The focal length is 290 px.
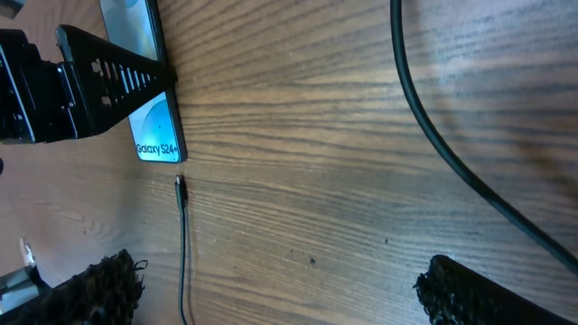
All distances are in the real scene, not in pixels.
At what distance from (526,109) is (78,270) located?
72.2cm

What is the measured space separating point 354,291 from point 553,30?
172 mm

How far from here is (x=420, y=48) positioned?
0.139 metres

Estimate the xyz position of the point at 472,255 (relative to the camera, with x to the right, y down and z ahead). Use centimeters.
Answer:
(9.5, 4.8, 14.8)

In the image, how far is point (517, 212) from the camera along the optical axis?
0.130 m

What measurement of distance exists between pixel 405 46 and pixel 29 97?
0.211m

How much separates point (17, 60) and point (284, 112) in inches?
6.20

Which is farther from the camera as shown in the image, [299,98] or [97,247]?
[97,247]

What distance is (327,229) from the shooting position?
0.198m

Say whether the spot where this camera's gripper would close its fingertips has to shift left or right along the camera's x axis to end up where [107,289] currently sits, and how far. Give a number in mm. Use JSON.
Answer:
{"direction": "left", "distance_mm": 47}

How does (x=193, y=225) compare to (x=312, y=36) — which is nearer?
(x=312, y=36)

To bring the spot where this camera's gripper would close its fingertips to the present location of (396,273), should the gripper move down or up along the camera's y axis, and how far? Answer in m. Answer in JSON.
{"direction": "down", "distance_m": 0.033}

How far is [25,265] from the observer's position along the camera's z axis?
2.650ft

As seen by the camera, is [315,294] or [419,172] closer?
[419,172]

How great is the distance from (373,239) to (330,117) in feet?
0.259

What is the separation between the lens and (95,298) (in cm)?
7.3

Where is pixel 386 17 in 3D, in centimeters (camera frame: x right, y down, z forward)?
(4.9, -7.1, 14.4)

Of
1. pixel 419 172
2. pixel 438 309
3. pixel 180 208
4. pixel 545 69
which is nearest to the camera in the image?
pixel 438 309

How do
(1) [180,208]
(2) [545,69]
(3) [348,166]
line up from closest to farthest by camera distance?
(2) [545,69]
(3) [348,166]
(1) [180,208]

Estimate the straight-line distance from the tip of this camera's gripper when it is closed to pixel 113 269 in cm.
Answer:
5.0

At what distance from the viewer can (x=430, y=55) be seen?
5.39 inches

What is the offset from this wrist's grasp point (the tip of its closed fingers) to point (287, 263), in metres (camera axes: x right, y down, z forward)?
(0.001, 0.045, 0.133)

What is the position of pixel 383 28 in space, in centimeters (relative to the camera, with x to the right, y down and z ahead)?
(4.9, -6.6, 14.6)

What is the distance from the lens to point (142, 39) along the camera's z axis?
0.245m

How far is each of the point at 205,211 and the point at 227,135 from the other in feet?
0.278

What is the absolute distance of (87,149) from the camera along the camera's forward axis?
1.291 ft

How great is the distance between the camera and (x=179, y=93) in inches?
9.88
